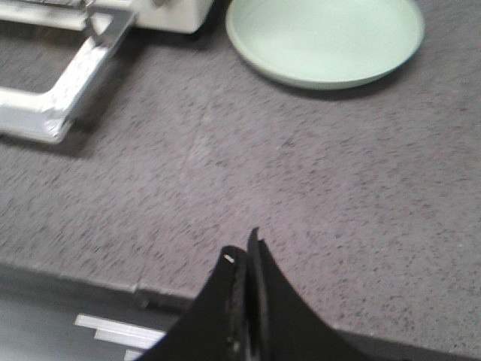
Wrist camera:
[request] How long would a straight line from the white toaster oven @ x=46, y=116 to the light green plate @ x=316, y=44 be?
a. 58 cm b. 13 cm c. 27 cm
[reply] c.
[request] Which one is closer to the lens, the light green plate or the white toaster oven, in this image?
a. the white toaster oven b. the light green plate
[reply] a.
